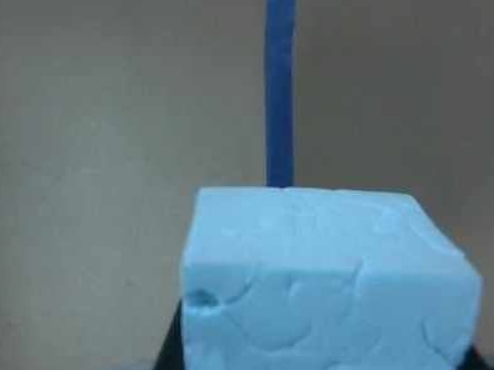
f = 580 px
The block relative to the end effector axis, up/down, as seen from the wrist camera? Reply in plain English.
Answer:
Target offset 1.0 inches up.
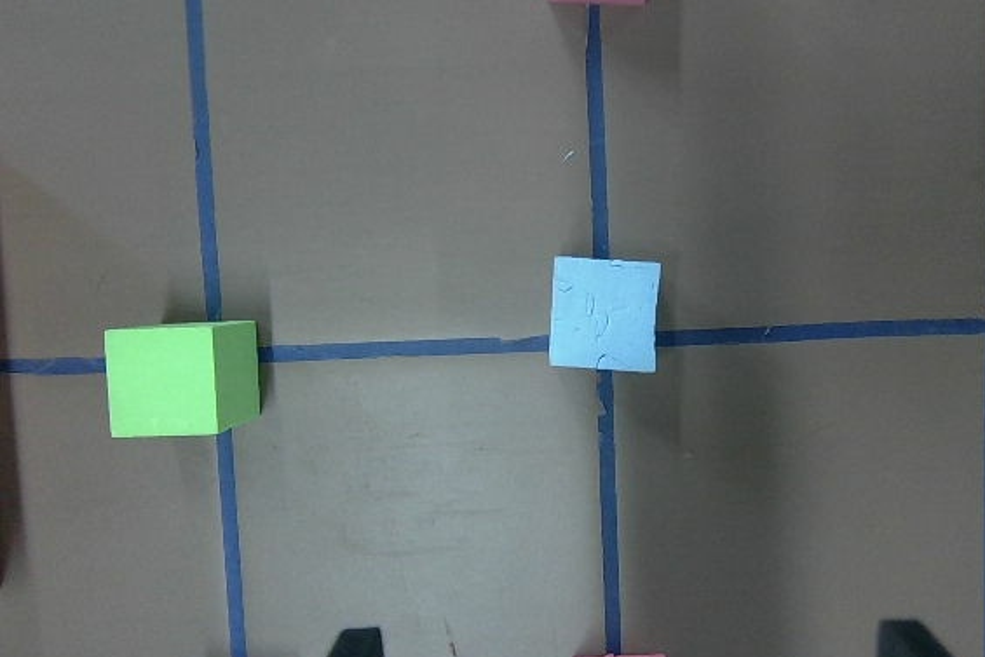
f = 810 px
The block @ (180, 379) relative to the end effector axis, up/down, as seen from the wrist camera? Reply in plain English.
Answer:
Target offset 0.3 inches up.
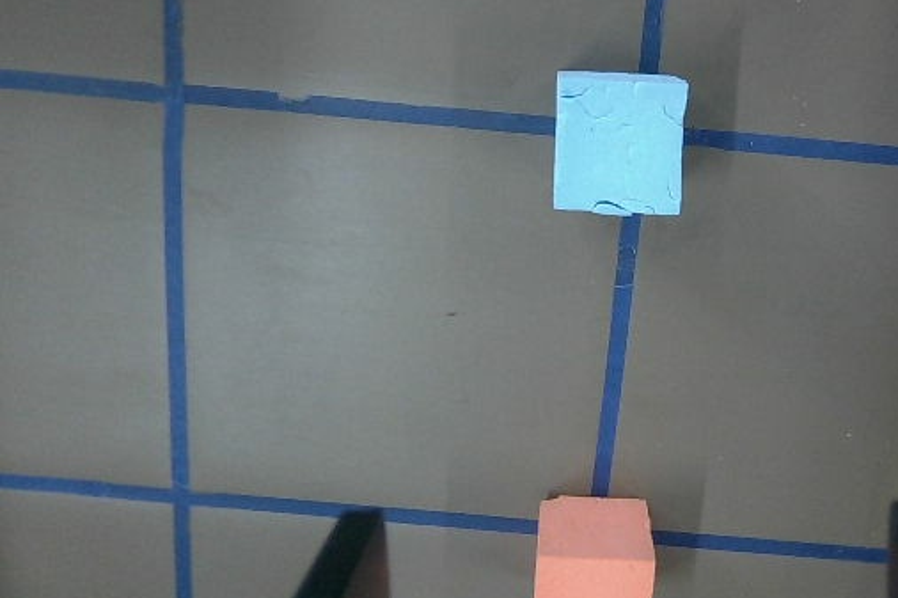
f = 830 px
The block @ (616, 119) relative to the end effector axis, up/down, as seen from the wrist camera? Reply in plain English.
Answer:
Target offset 3.2 inches up.
